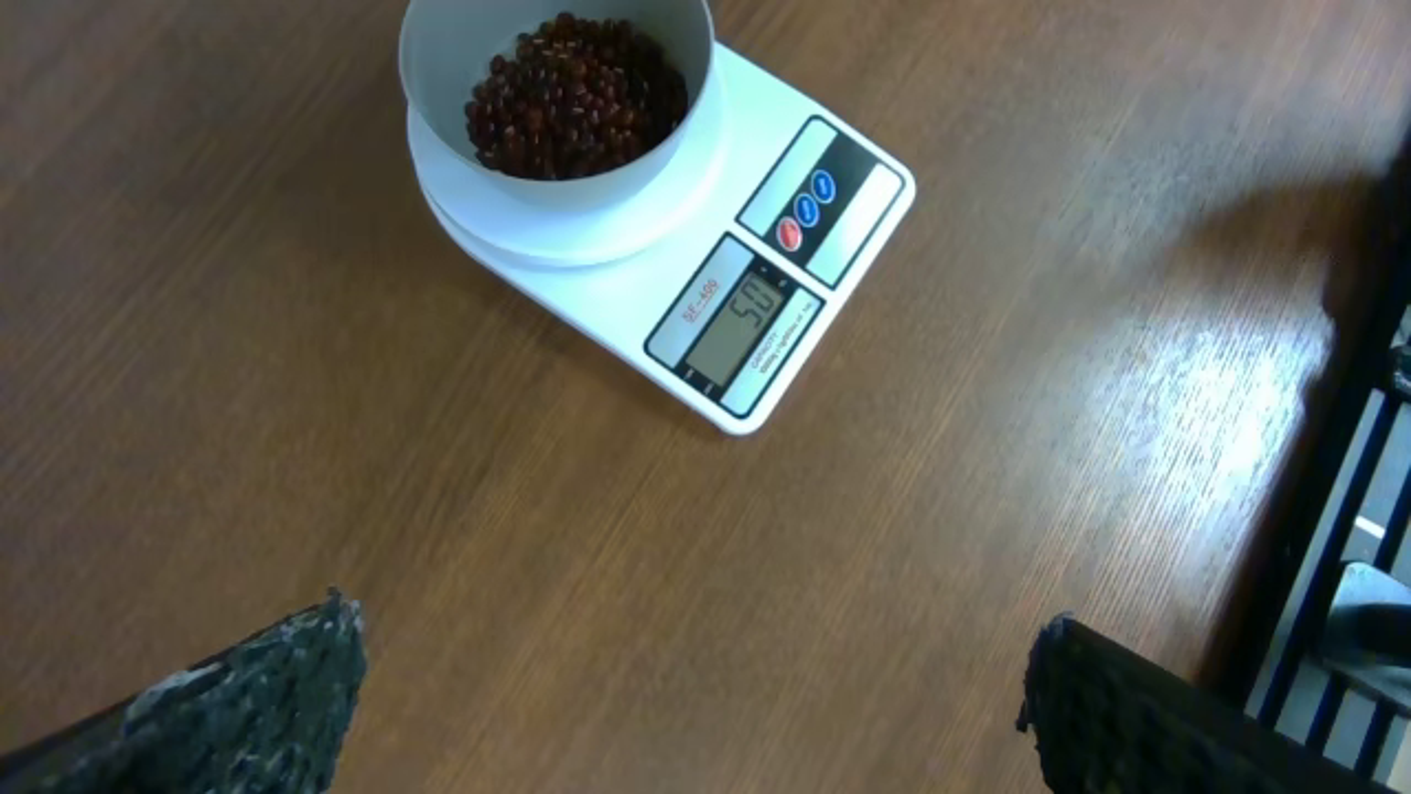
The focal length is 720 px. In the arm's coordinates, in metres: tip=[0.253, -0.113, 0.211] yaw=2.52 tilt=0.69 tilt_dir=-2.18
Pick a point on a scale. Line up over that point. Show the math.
Scale: pixel (739, 100)
Spot straight below the gripper: (711, 592)
Offset right in the image ≈ 0.014 m
Offset up in the image ≈ 0.225 m
Image right, in the arm's axes = (cos(yaw), sin(yaw)) = (cos(2.52), sin(2.52)) = (-0.813, 0.582)
Image up, in the arm's axes = (-sin(yaw), cos(yaw)) = (-0.582, -0.813)
Move = offset right · image right + offset up · image up = 0.014 · (-0.813, 0.582) + 0.225 · (-0.582, -0.813) = (-0.142, -0.175) m
New position = tip + move = (0.253, -0.113) + (-0.142, -0.175) = (0.111, -0.288) m
Length of the move = √((-0.142)² + (-0.175)²) = 0.225 m
Lined up already (within 0.02 m)? 0.225 ≥ 0.02, so no
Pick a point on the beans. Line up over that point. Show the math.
Beans: pixel (576, 95)
Spot straight below the gripper: (711, 592)
Offset right in the image ≈ -0.058 m
Offset up in the image ≈ 0.208 m
Image right, in the arm's axes = (cos(yaw), sin(yaw)) = (cos(2.52), sin(2.52)) = (-0.813, 0.582)
Image up, in the arm's axes = (-sin(yaw), cos(yaw)) = (-0.582, -0.813)
Move = offset right · image right + offset up · image up = -0.058 · (-0.813, 0.582) + 0.208 · (-0.582, -0.813) = (-0.074, -0.203) m
New position = tip + move = (0.253, -0.113) + (-0.074, -0.203) = (0.179, -0.316) m
Length of the move = √((-0.074)² + (-0.203)²) = 0.216 m
Lined up already (within 0.02 m)? 0.216 ≥ 0.02, so no
